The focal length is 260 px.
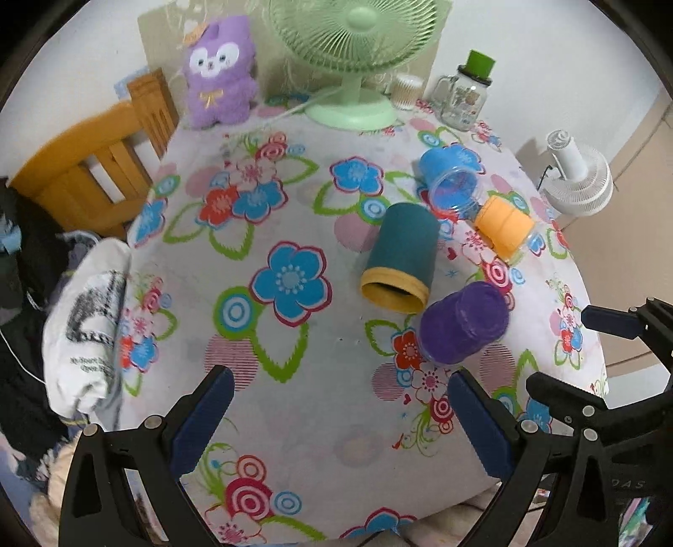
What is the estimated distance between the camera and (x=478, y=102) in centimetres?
34.9

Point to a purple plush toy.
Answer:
[220, 72]

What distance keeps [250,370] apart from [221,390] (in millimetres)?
144

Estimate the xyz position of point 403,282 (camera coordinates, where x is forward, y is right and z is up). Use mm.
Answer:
(215, 55, 9)

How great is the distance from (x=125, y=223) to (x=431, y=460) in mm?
918

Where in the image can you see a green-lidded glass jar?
(467, 95)

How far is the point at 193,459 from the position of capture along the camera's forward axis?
6.5 centimetres

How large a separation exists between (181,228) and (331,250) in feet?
0.653

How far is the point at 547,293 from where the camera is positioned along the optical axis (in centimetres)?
29.3

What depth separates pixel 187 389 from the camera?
0.709 feet

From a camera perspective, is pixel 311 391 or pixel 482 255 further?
pixel 482 255

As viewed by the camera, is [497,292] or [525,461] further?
[497,292]

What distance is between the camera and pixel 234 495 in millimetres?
180

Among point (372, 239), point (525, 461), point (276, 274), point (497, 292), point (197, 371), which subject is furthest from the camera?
point (372, 239)

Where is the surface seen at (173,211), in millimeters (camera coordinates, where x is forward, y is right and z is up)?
(293, -230, 114)

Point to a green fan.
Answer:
[352,63]

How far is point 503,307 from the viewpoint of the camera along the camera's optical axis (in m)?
0.190

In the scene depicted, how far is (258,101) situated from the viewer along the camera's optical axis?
1.342ft

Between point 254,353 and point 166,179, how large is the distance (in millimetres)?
316

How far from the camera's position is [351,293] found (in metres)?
0.269
